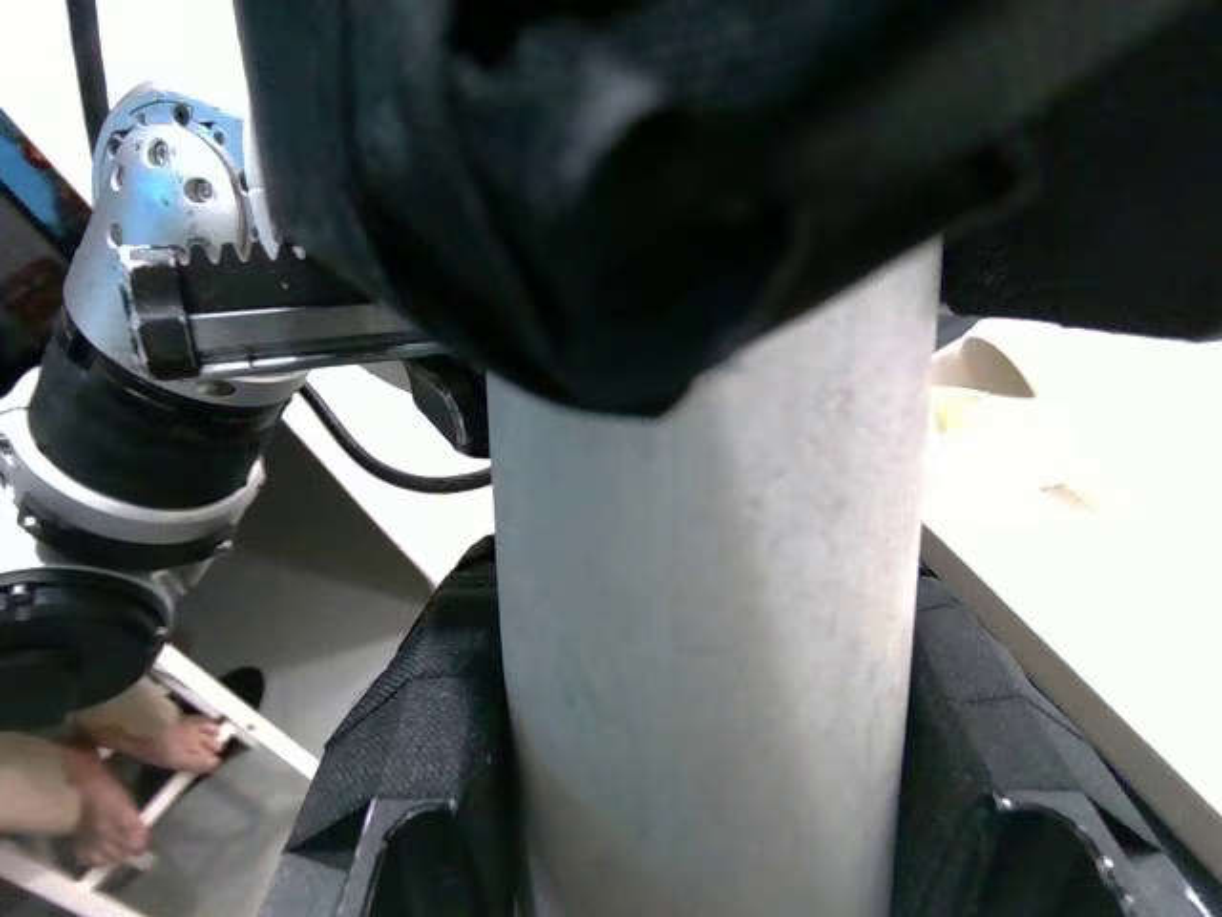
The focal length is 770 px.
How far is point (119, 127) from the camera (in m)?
0.175
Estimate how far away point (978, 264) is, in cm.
6.4
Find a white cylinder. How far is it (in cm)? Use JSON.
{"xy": [711, 558], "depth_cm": 5.5}
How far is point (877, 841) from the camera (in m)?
0.065
